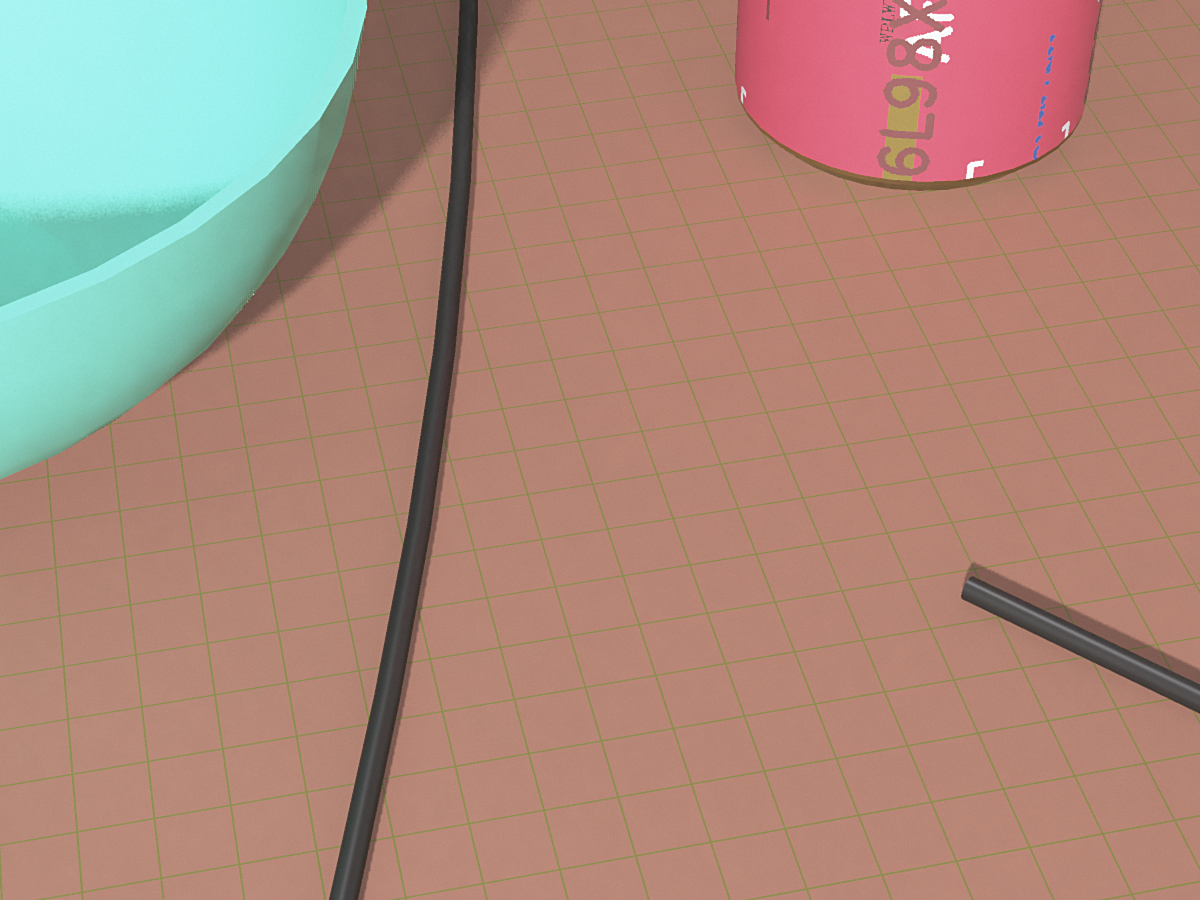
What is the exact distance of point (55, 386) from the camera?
1.066ft

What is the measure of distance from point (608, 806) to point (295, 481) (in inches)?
3.23

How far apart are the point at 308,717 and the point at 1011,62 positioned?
0.17 meters

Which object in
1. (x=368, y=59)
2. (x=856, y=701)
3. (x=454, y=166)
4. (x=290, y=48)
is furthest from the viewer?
(x=368, y=59)

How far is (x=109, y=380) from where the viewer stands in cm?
33.3

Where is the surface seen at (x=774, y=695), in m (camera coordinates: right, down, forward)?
(0.025, 0.035, 0.344)

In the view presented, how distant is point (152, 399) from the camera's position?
39.2cm

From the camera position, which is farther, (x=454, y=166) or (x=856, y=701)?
(x=454, y=166)

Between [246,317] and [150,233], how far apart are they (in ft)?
0.08

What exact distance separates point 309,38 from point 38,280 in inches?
2.51

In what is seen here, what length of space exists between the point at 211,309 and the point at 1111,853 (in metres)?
0.15

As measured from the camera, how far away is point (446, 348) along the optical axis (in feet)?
1.30

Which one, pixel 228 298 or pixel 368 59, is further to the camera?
pixel 368 59

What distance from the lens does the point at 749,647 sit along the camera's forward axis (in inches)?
13.82

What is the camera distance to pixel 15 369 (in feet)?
1.04

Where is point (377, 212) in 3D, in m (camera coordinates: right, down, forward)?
(-0.040, -0.043, 0.431)

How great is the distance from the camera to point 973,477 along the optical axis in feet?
1.24

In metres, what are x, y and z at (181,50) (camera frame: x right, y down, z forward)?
(-0.074, -0.071, 0.423)

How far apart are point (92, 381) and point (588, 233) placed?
0.397 ft

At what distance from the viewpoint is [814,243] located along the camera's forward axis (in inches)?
16.67

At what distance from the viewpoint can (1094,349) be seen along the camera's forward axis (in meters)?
0.40

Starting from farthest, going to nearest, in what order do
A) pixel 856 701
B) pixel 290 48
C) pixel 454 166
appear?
pixel 454 166
pixel 290 48
pixel 856 701
